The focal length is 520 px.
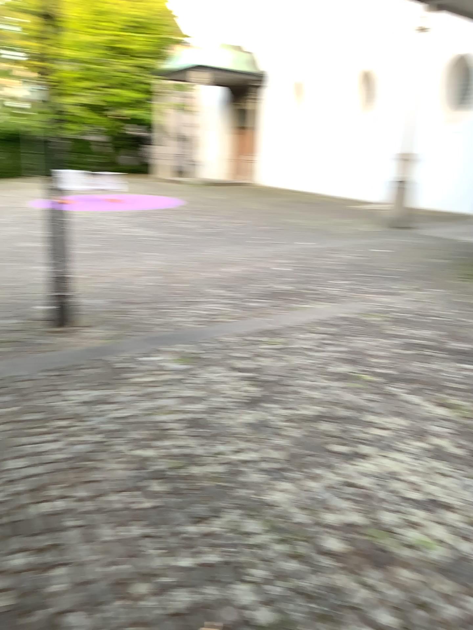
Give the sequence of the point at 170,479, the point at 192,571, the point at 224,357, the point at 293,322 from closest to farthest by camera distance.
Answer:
the point at 192,571 → the point at 170,479 → the point at 224,357 → the point at 293,322

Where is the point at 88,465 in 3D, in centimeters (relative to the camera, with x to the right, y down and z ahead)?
(-73, 74, 256)

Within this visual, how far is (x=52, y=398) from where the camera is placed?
128 inches

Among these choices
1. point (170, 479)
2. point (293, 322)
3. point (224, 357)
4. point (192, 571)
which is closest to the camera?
point (192, 571)

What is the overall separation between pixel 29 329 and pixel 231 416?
7.85ft

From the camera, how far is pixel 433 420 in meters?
3.04

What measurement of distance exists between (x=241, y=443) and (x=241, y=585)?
3.26ft

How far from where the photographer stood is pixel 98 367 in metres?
3.77

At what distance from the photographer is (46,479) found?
95.7 inches

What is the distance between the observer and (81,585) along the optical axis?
183 centimetres

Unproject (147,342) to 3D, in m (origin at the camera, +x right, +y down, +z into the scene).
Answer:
(-0.73, 0.24, 4.27)

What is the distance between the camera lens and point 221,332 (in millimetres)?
4512

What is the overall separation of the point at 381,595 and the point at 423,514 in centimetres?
53

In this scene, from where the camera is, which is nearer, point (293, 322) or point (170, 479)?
point (170, 479)

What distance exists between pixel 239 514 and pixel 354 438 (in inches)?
35.8

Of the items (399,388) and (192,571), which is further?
(399,388)

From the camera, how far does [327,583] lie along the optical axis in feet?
6.06

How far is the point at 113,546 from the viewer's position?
2.02 metres

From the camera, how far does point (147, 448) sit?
2.72m

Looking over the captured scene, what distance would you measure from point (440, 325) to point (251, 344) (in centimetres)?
180

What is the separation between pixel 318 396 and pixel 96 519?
1.64 metres

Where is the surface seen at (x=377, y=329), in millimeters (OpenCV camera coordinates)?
(1220, 146, 4594)

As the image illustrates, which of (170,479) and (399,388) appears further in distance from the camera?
(399,388)
